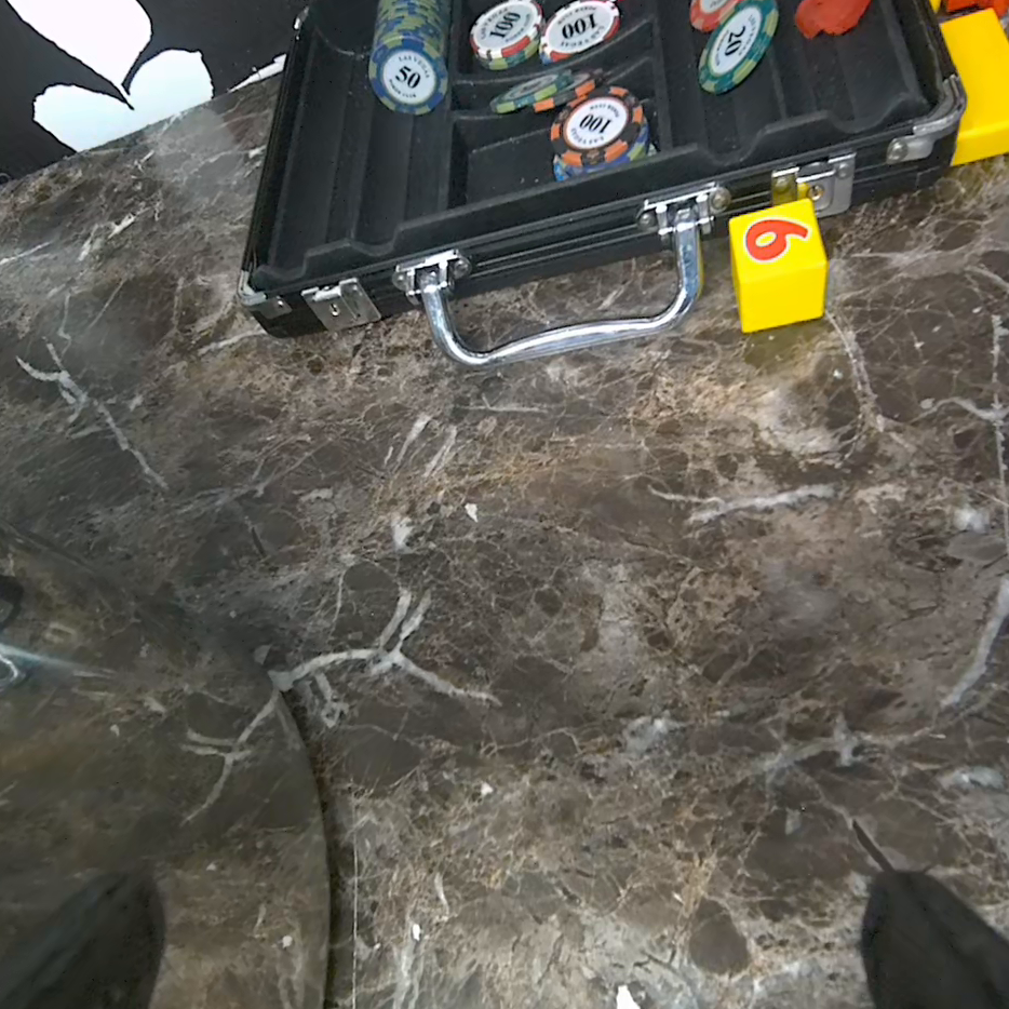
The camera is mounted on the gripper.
Q1. What's the distance to the yellow cube from the camera position? (Unit: millimeters)
A1. 241 mm

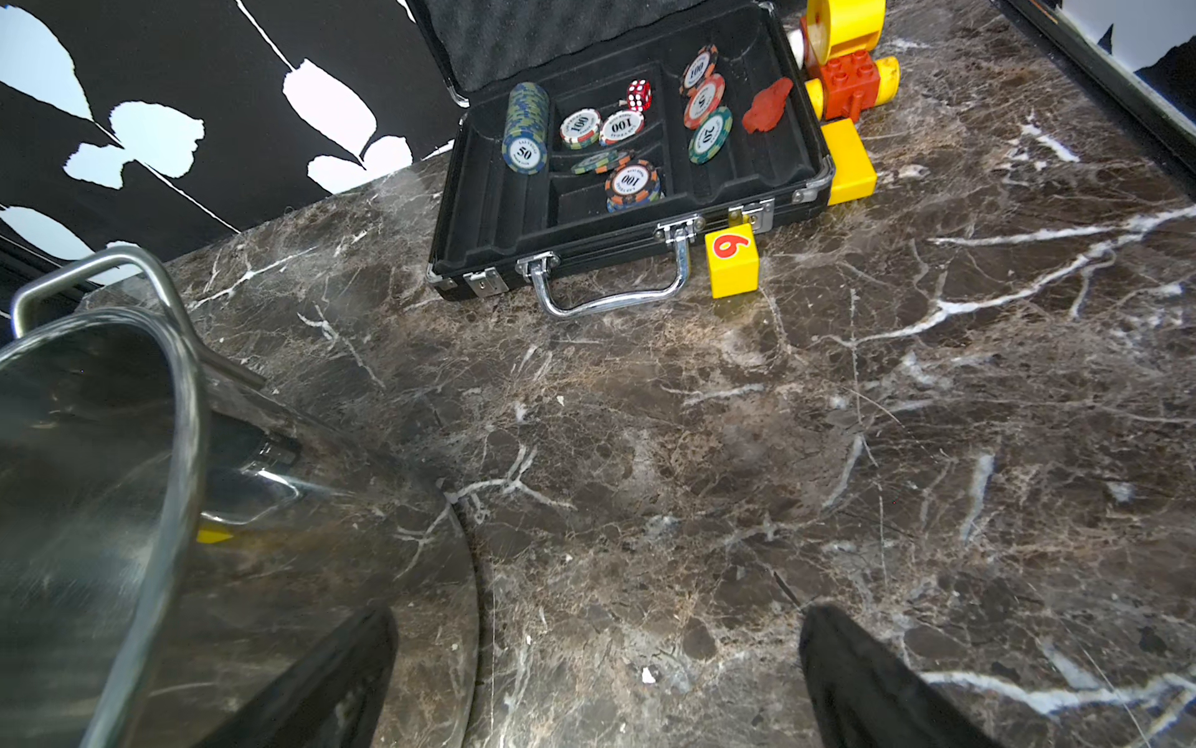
Q2. What's the distance to the pot from the camera position? (Unit: millimeters)
A2. 217 mm

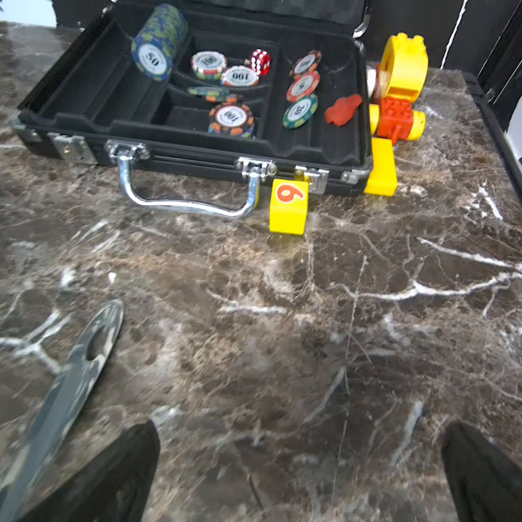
Q3. What's the distance to the yellow number cube from the camera position? (Unit: millimeters)
A3. 214 mm

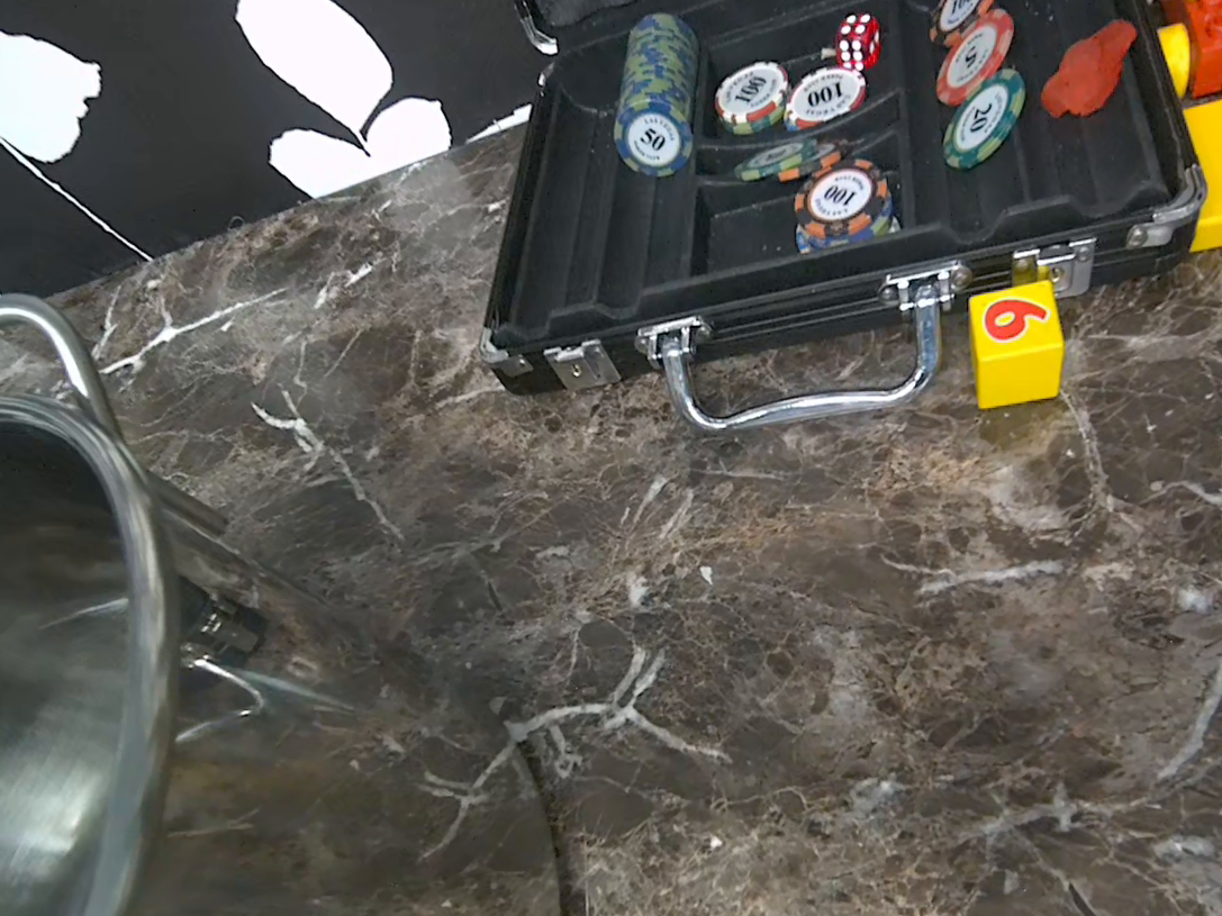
Q4. What's the distance to the yellow numbered block from the camera position? (Unit: millimeters)
A4. 254 mm

